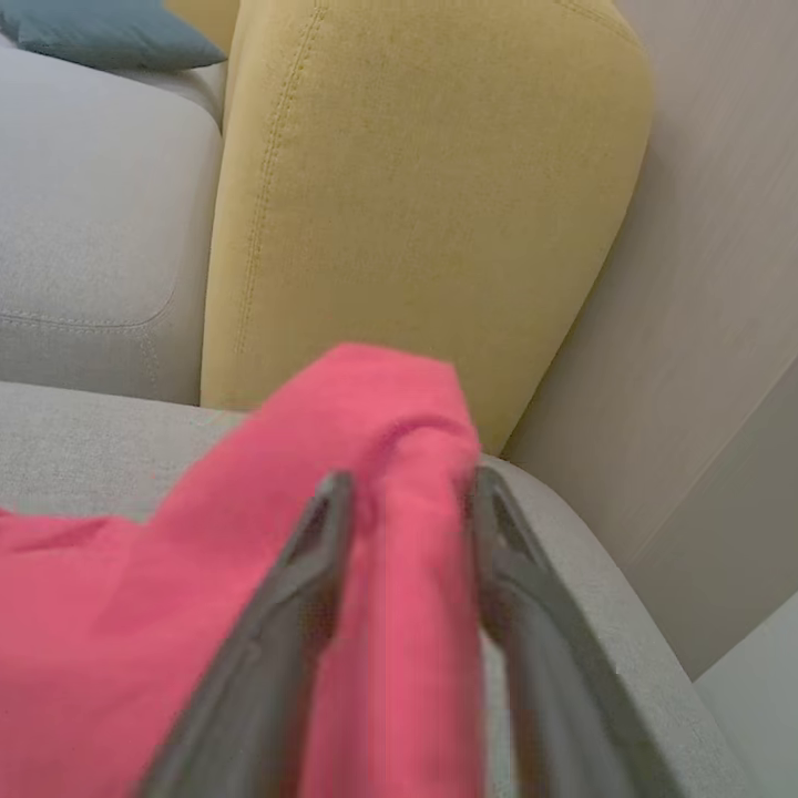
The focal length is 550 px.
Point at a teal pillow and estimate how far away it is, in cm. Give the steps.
Pixel: (110, 34)
Edge pixels: (7, 35), (203, 35)
Size in pixels = 203 - 7 = 196 px
Physical size ≈ 43.2 cm
Depth = focal length × physical size / size in pixels = 550 × 43.2 / 196 = 121.2 cm
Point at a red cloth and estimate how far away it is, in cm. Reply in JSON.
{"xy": [17, 666], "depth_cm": 14.2}
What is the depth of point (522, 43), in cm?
34.3
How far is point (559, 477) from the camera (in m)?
0.514
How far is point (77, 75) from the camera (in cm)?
102.2
